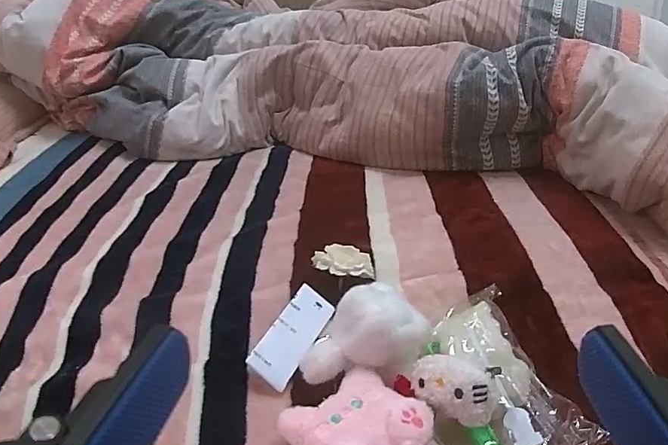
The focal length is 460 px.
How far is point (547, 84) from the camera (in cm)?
55.0
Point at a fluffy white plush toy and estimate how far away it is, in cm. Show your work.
Pixel: (376, 328)
Edges: (352, 288), (369, 368)
Size in pixels = sqrt((369 - 352)^2 + (368 - 288)^2) = 82 px
Physical size: about 5.2 cm
Depth = focal length * physical size / size in pixels = 460 * 5.2 / 82 = 29.2 cm
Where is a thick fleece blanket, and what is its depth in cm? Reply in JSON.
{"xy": [598, 93], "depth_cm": 51.0}
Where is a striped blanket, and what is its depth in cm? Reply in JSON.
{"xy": [20, 297], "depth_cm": 34.0}
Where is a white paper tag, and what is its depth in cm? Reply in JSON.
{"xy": [276, 359], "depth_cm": 31.1}
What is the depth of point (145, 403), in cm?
8.3
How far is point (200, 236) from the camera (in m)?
0.463
